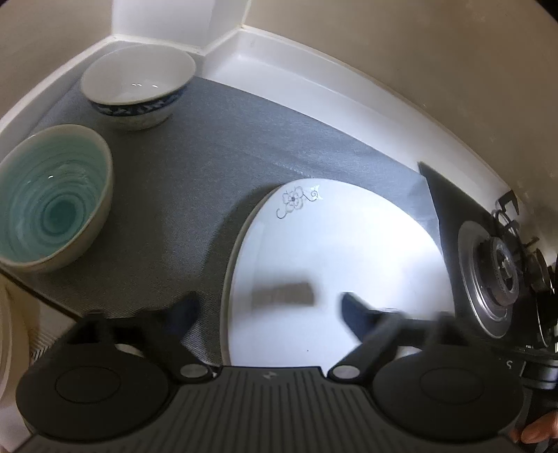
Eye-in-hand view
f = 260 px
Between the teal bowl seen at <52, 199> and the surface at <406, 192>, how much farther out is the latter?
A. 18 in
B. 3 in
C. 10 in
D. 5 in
D
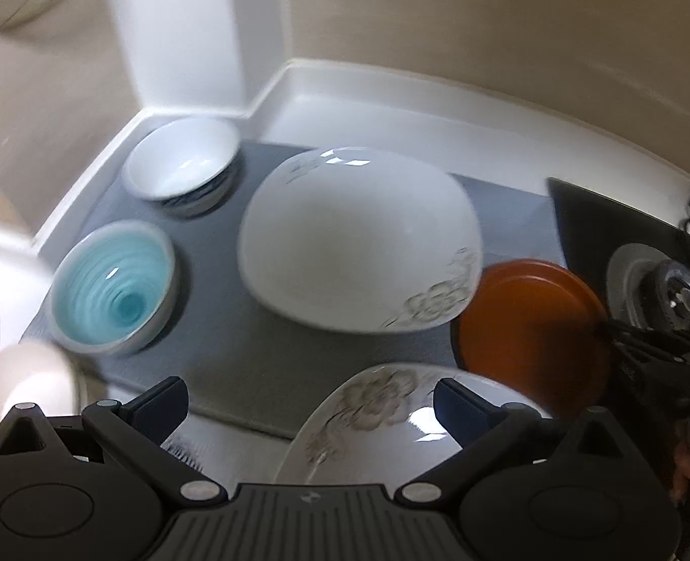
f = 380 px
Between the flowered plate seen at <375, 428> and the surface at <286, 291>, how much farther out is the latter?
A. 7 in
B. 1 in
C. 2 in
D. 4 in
C
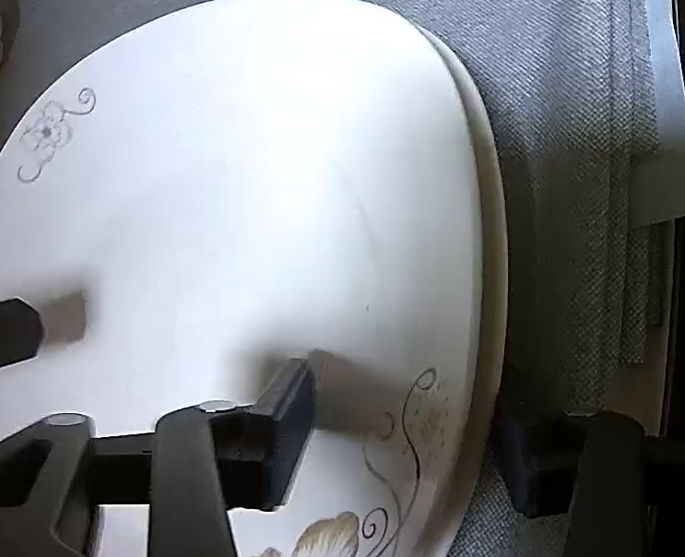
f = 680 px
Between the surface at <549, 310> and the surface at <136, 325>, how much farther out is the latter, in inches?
1 in
